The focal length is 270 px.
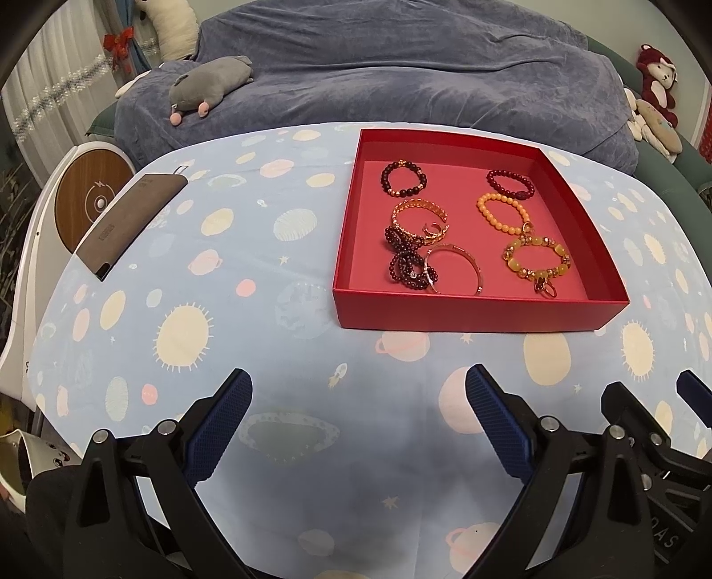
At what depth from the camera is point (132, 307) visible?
22.9 cm

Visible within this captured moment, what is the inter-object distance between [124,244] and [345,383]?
0.360 metres

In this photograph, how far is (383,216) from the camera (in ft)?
0.880

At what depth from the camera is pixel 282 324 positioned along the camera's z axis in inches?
8.32

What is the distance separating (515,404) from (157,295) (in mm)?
312

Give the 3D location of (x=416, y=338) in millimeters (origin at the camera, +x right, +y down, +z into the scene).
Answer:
(44, 36, 196)

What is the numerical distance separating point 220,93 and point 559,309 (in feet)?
3.837

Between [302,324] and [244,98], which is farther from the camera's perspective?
[244,98]

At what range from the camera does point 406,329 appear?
19.6 cm

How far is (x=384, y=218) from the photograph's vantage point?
266 mm

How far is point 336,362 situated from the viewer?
0.629ft

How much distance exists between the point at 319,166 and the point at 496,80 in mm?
1060

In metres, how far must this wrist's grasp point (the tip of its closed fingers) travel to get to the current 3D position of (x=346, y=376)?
0.062

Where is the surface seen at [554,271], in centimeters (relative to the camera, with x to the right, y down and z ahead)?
(18.9, -1.7, 21.2)

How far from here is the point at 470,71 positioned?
817mm

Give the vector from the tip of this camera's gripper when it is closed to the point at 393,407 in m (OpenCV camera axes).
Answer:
(0.025, 0.044, 0.040)

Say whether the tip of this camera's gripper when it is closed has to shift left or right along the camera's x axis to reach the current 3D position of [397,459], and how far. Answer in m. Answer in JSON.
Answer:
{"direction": "right", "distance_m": 0.027}

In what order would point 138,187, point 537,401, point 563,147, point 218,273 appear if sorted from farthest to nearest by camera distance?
point 563,147
point 138,187
point 218,273
point 537,401

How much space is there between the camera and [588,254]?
0.645 ft

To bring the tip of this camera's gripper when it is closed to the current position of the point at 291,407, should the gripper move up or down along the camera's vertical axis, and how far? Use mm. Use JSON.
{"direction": "down", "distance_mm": 48}

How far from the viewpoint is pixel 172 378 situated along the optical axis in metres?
0.187

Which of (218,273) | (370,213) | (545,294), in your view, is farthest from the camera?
(370,213)

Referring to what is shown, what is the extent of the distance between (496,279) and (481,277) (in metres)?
0.016

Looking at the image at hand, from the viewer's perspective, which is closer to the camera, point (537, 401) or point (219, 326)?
point (537, 401)

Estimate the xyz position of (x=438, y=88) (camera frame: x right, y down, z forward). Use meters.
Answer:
(0.264, -0.649, 0.684)

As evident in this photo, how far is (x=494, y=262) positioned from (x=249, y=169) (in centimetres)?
34.2
